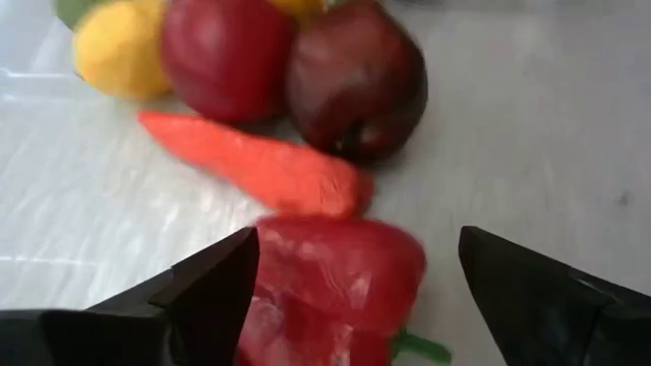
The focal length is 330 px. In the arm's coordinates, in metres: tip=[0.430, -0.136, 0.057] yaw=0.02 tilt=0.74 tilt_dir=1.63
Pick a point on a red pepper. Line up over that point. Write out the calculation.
Red pepper: pixel (336, 280)
Spot straight below the gripper: (359, 243)
Offset right in the picture ≈ -0.007 m
Offset up in the picture ≈ -0.012 m
Picture right, in the arm's axes = (cos(yaw), sin(yaw)) = (cos(0.02), sin(0.02)) = (1.000, 0.020)
Picture up, in the arm's axes = (-sin(yaw), cos(yaw)) = (-0.020, 1.000)
Move = offset right * picture right + offset up * picture up = -0.007 * (1.000, 0.020) + (-0.012) * (-0.020, 1.000) = (-0.007, -0.012) m
Target = tip + move = (0.430, -0.136) + (-0.007, -0.012) = (0.423, -0.148) m
Distance to move = sqrt((-0.007)^2 + (-0.012)^2) = 0.014 m
Lined up already (within 0.02 m)? 0.014 < 0.02, so yes
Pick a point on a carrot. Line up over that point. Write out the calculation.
Carrot: pixel (259, 168)
Spot straight below the gripper: (359, 243)
Offset right in the picture ≈ -0.042 m
Offset up in the picture ≈ 0.042 m
Picture right, in the arm's axes = (cos(yaw), sin(yaw)) = (cos(0.02), sin(0.02)) = (1.000, 0.020)
Picture up, in the arm's axes = (-sin(yaw), cos(yaw)) = (-0.020, 1.000)
Move = offset right * picture right + offset up * picture up = -0.042 * (1.000, 0.020) + 0.042 * (-0.020, 1.000) = (-0.043, 0.041) m
Target = tip + move = (0.430, -0.136) + (-0.043, 0.041) = (0.387, -0.095) m
Distance to move = sqrt((-0.043)^2 + 0.041^2) = 0.059 m
Lined up already (within 0.02 m)? 0.059 >= 0.02, so no
